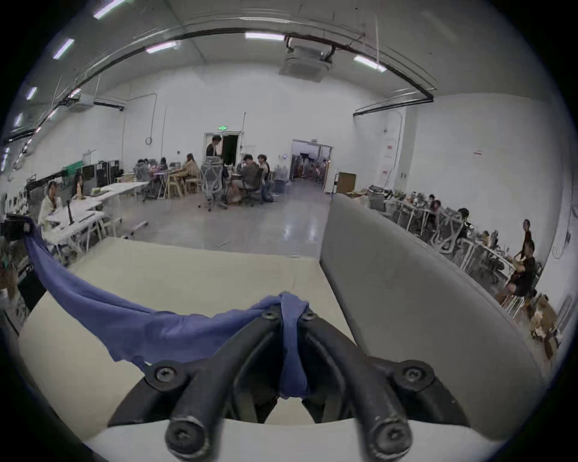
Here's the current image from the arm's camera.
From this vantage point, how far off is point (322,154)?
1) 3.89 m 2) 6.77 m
2) 6.77 m
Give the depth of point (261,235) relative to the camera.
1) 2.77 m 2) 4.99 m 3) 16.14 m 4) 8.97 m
1) 2.77 m
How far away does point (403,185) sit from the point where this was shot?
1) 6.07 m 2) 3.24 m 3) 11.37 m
1) 6.07 m
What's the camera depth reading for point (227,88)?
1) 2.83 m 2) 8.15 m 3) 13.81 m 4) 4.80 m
4) 4.80 m
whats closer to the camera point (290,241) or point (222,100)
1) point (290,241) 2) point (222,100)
1) point (290,241)
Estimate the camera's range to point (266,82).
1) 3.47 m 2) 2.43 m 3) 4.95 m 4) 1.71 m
3) 4.95 m
